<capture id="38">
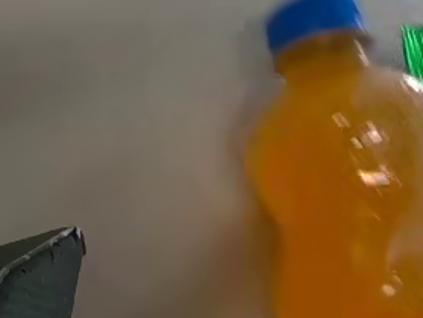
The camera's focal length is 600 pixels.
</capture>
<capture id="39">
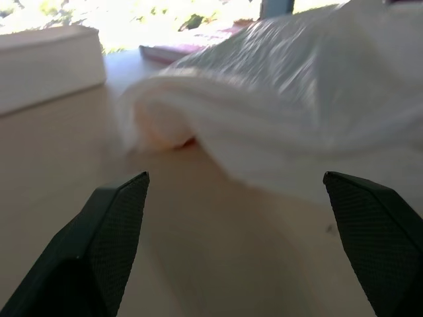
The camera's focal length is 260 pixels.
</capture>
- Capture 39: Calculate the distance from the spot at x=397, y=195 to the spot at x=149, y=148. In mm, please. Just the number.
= 220
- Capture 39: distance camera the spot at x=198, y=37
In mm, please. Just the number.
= 628
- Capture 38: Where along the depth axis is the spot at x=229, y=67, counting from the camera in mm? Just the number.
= 184
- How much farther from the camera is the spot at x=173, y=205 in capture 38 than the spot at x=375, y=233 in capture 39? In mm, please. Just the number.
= 83
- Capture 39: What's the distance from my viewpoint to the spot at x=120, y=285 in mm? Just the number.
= 71
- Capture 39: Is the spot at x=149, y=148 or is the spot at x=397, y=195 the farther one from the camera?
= spot at x=149, y=148
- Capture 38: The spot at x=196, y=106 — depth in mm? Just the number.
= 172
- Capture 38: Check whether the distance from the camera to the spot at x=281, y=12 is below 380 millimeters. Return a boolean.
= true
